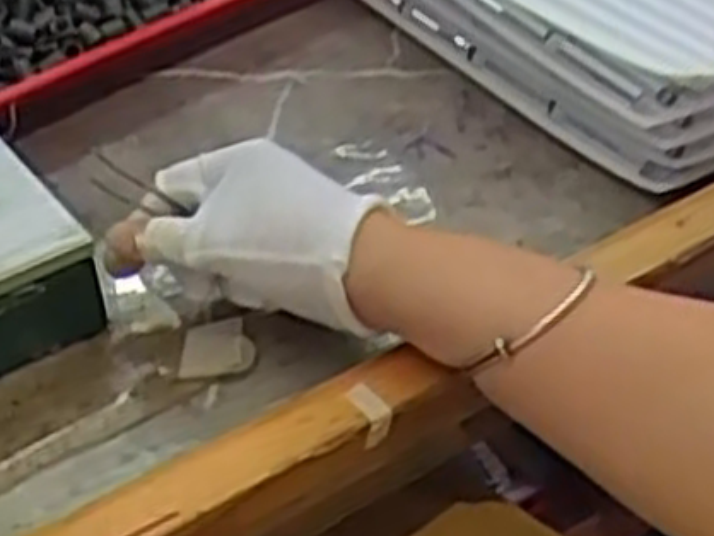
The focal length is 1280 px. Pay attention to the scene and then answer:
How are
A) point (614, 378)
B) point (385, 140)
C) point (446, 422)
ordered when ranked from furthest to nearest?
point (385, 140), point (446, 422), point (614, 378)

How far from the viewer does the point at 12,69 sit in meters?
0.68

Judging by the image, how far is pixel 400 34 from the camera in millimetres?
761

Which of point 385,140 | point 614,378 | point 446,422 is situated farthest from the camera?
point 385,140

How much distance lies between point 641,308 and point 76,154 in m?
0.33

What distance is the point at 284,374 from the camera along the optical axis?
0.56m

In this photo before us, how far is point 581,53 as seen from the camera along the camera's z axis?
2.148ft

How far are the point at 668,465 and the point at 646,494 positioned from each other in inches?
0.55

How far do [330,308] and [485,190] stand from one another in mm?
160

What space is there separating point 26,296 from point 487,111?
29.0cm

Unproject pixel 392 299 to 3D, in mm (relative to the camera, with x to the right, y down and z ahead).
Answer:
(14, 12, 506)

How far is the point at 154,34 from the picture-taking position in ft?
2.33

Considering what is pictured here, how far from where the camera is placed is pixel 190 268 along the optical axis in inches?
20.99

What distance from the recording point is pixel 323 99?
0.72 meters

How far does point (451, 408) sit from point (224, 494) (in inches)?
4.26

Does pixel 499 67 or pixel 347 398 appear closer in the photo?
pixel 347 398

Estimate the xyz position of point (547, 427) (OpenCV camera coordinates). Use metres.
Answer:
(0.074, 0.062, 0.500)

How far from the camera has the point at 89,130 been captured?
27.32 inches

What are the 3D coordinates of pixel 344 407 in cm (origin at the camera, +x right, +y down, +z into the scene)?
(-0.5, 5.5, 51.7)

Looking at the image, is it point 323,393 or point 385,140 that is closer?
point 323,393

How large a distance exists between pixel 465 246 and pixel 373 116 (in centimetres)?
20.5

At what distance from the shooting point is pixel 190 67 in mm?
732
